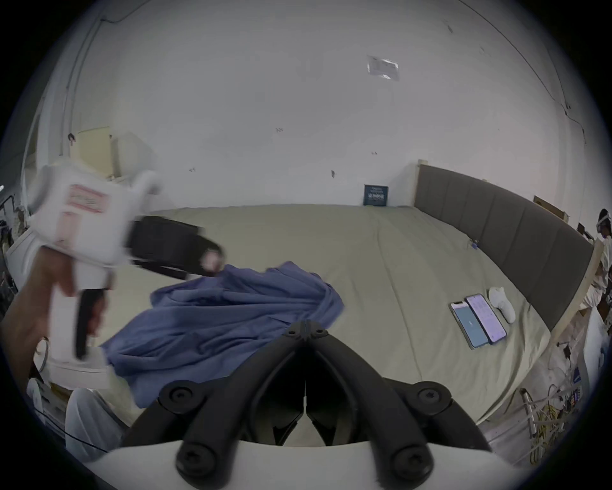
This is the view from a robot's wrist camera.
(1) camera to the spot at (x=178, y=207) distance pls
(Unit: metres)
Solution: 1.171 metres
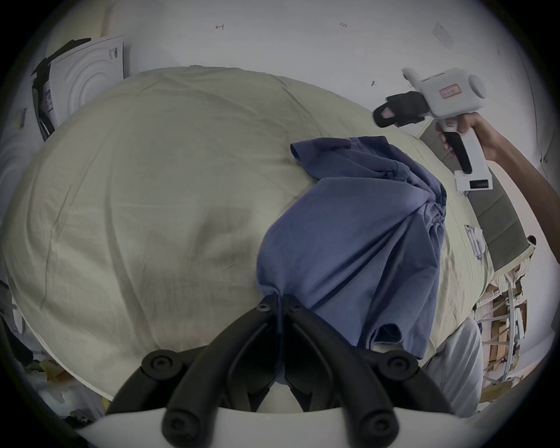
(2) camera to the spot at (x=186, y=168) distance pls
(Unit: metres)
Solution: 0.157 metres
